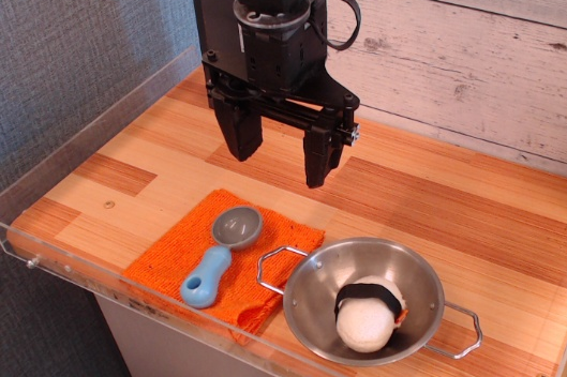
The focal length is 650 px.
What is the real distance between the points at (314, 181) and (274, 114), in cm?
4.7
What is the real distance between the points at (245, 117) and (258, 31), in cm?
8.8
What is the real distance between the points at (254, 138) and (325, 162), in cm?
6.9
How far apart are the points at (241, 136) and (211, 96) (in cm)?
3.0
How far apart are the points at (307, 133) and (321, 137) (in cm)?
0.9
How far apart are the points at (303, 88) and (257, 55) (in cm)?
3.1
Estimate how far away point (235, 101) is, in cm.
39.1
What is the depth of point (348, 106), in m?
0.355
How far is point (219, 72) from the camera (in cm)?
39.5
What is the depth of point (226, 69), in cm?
37.9
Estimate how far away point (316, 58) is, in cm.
37.8
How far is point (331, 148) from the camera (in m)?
0.378
